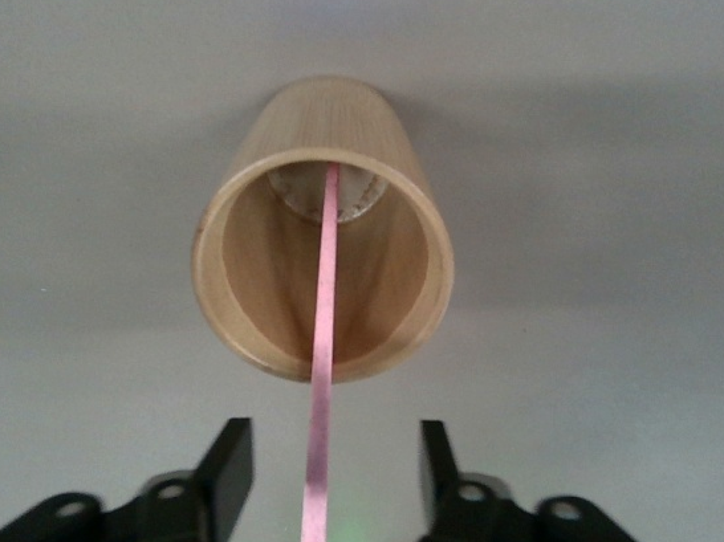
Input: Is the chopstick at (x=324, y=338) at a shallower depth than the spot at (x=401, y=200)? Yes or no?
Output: yes
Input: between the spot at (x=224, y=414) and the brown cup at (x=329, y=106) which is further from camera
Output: the spot at (x=224, y=414)
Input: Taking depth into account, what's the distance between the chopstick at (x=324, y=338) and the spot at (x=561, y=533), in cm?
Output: 9 centimeters
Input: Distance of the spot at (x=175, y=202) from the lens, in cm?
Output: 28 centimeters
